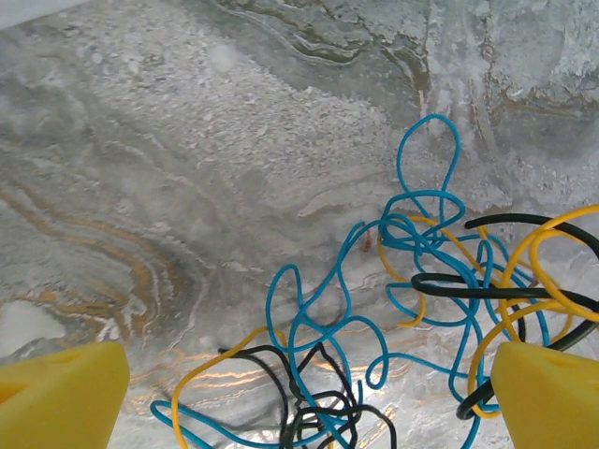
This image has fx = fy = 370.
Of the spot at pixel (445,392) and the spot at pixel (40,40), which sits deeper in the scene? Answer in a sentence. The spot at pixel (445,392) is further away.
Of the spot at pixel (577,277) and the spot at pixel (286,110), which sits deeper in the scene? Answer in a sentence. The spot at pixel (577,277) is further away.
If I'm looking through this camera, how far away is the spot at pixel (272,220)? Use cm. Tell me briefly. Looks like 15.7 centimetres.
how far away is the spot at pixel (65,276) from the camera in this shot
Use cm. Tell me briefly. Depth: 13.2 centimetres.
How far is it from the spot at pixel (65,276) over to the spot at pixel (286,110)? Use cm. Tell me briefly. Looks like 10.9 centimetres.
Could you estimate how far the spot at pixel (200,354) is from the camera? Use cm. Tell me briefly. 14.5 centimetres from the camera.
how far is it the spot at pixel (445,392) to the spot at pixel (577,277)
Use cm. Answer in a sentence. My estimate is 10.7 centimetres.
